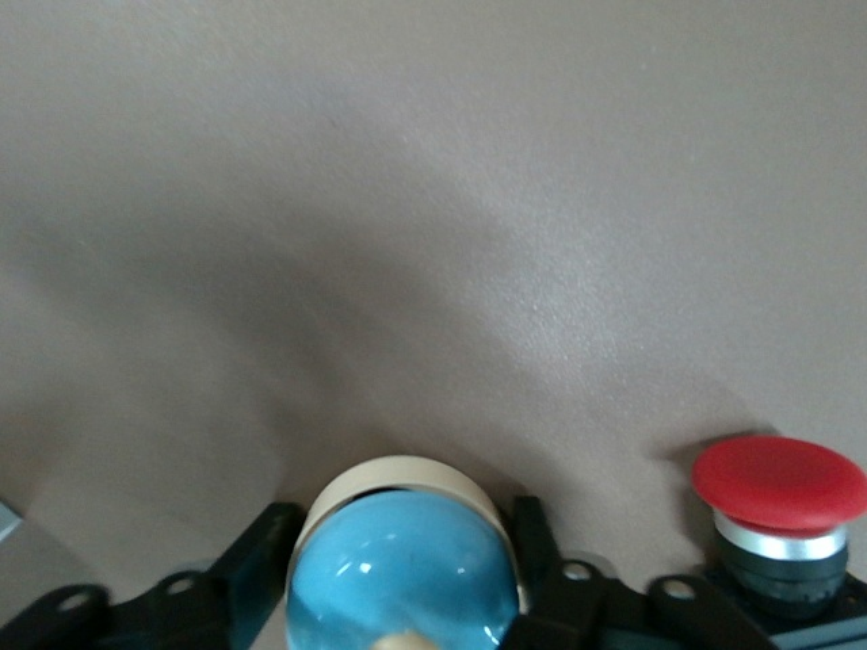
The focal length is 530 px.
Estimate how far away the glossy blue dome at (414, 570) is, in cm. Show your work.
Real size ≈ 5.1 cm
Edges: (295, 570), (511, 570)
Size in the image = 511 - 295 = 216 px
Distance = focal length × real size / size in the image = 530 × 5.1 / 216 = 12.5 cm
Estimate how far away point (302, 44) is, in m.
0.130
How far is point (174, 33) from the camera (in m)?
0.128
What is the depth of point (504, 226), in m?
0.138
